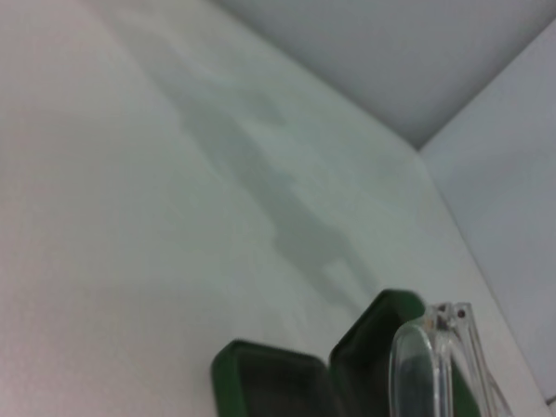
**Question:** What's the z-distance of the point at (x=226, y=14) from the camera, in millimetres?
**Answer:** 668 millimetres.

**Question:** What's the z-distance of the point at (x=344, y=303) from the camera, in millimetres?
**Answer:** 401 millimetres.

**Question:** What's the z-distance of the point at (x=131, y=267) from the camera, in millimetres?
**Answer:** 293 millimetres.

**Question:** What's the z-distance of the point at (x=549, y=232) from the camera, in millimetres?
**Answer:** 566 millimetres.

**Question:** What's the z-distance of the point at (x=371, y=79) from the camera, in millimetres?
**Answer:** 736 millimetres.

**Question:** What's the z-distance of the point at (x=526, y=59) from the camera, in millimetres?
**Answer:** 683 millimetres.

